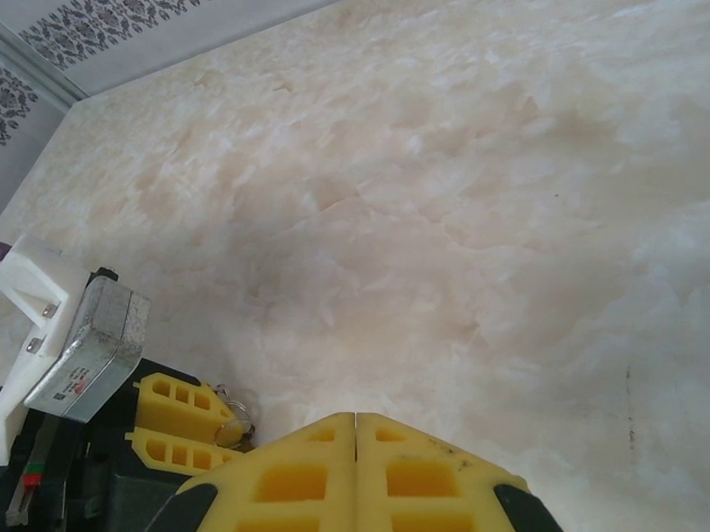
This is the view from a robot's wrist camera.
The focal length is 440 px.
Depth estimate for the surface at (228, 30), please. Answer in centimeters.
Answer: 57.3
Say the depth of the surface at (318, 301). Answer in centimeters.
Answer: 27.8
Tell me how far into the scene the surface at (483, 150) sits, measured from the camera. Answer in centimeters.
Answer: 27.2
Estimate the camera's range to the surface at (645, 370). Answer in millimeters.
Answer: 178
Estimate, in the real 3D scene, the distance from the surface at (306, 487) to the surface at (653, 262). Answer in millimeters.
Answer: 192
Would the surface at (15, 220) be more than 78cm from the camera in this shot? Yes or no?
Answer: No
